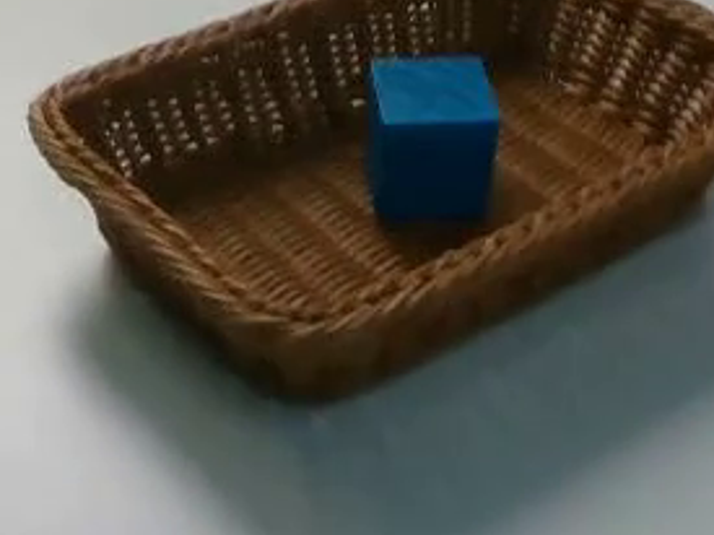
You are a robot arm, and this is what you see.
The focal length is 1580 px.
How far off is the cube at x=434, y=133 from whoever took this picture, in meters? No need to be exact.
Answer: 0.66 m
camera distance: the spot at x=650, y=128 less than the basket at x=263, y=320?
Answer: no
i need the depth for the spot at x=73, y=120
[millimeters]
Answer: 658 mm
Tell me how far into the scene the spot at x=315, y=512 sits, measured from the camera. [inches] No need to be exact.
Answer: 22 in
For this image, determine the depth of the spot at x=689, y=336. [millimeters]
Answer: 658 mm
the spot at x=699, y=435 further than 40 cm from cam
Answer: yes
